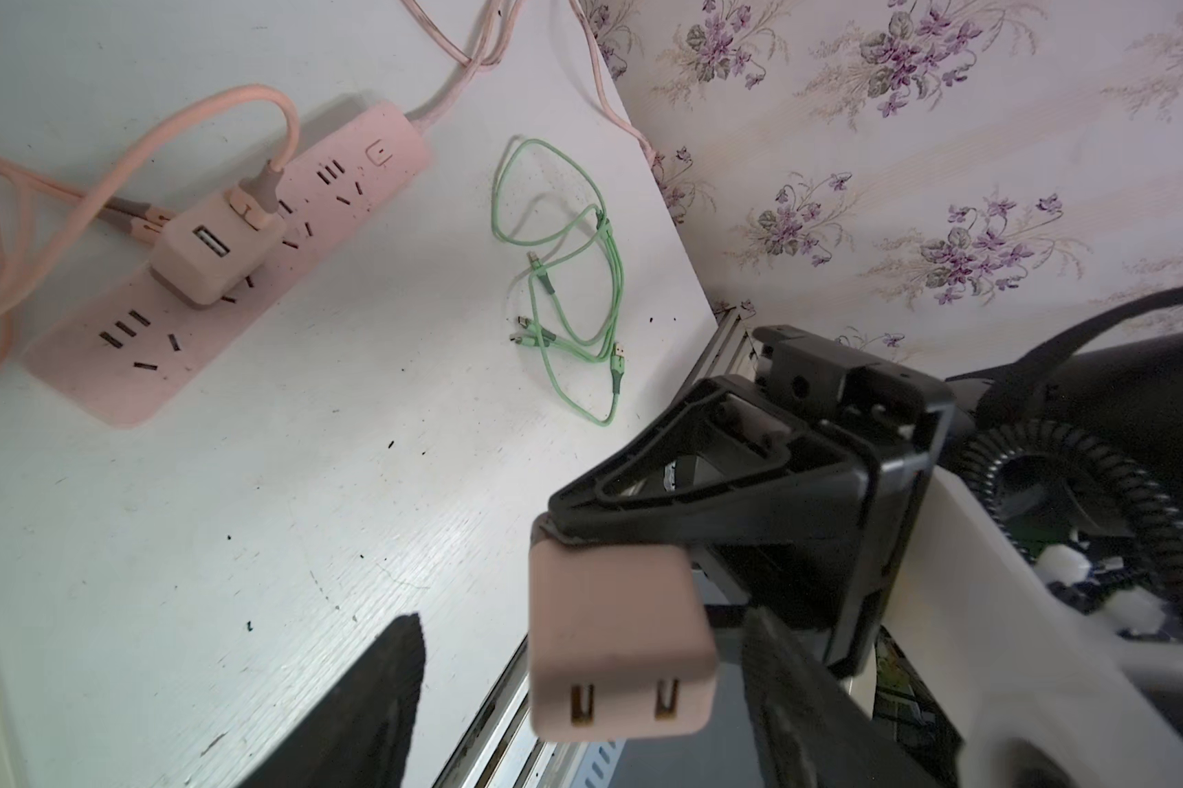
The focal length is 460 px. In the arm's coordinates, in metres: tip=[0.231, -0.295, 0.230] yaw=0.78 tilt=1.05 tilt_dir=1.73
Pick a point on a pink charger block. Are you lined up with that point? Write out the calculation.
Pink charger block: at (618, 646)
Where the gripper would land if lowered straight down: (540, 625)
Error right in the image ≈ 0.010 m
Error up in the image ≈ -0.004 m
Image right, in the arm's axes = (cos(yaw), sin(yaw)) = (cos(0.78), sin(0.78)) = (0.711, 0.703)
Image up, in the arm's axes = (-sin(yaw), cos(yaw)) = (-0.703, 0.711)
Move = error right · image right + error up · image up = 0.010 · (0.711, 0.703) + (-0.004) · (-0.703, 0.711) = (0.010, 0.004) m
Goal = tip + move = (0.231, -0.295) + (0.010, 0.004) = (0.241, -0.291) m
Distance to move = √(0.010² + 0.004²) = 0.011 m
Lined up (within 0.02 m)? 0.011 < 0.02, so yes
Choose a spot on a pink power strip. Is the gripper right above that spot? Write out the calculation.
Pink power strip: at (114, 375)
Where the gripper would land if lowered straight down: (540, 625)
Error right in the image ≈ -0.082 m
Error up in the image ≈ 0.077 m
Image right, in the arm's axes = (cos(yaw), sin(yaw)) = (cos(0.78), sin(0.78)) = (0.711, 0.703)
Image up, in the arm's axes = (-sin(yaw), cos(yaw)) = (-0.703, 0.711)
Move = error right · image right + error up · image up = -0.082 · (0.711, 0.703) + 0.077 · (-0.703, 0.711) = (-0.112, -0.003) m
Goal = tip + move = (0.231, -0.295) + (-0.112, -0.003) = (0.119, -0.298) m
Distance to move = √((-0.112)² + (-0.003)²) = 0.112 m
Lined up (within 0.02 m)? 0.112 ≥ 0.02, so no
